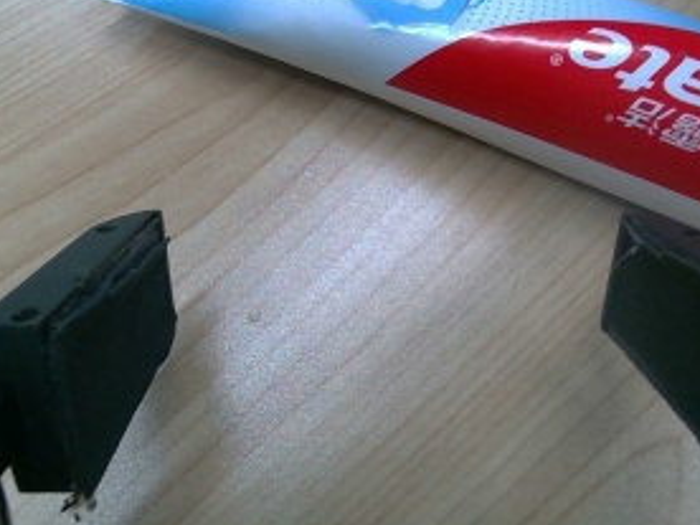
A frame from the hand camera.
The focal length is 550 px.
Query: Is pixel x=155, y=239 or is pixel x=115, y=51 the farther one from the camera?
A. pixel x=155, y=239
B. pixel x=115, y=51
Result: B
Query: How much farther into the scene does pixel x=201, y=110 lie than pixel x=625, y=36?
A. 2.9 cm
B. 1.5 cm
Result: A
Query: How much distance separates the camera from pixel x=658, y=366?
A. 8.5 cm
B. 15.6 cm
Result: A
Query: Camera-to-pixel x=29, y=226 range?
A. 19.4 cm
B. 7.4 cm
C. 4.6 cm
D. 12.0 cm
Result: D
Query: depth of pixel x=374, y=204
A. 26.4 cm
B. 55.4 cm
C. 12.5 cm
Result: C
